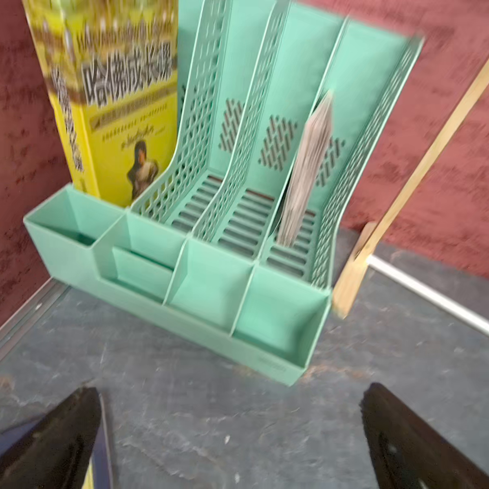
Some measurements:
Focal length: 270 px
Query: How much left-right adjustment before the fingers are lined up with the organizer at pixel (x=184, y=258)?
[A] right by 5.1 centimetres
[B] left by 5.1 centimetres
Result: [B]
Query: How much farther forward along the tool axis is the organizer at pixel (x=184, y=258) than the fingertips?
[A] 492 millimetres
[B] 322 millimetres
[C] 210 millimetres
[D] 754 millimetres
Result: [C]
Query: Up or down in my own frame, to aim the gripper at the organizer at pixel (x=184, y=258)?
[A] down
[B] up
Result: [A]
